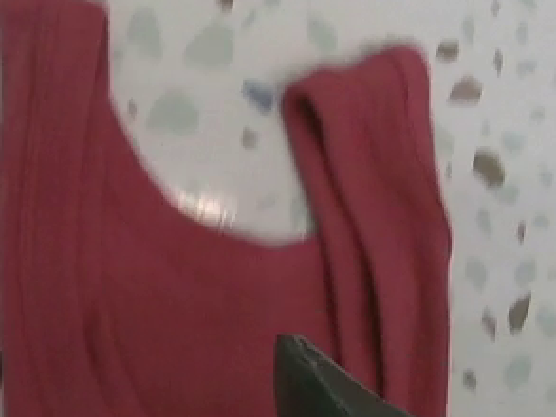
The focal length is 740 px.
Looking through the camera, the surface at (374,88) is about 317 mm away.
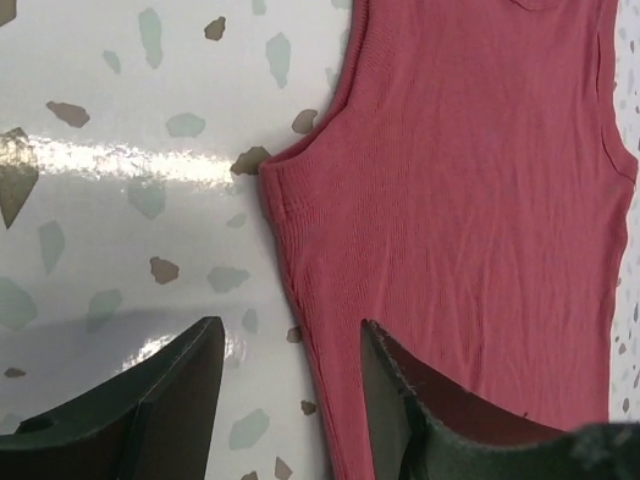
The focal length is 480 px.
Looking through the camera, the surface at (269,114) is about 181 mm away.
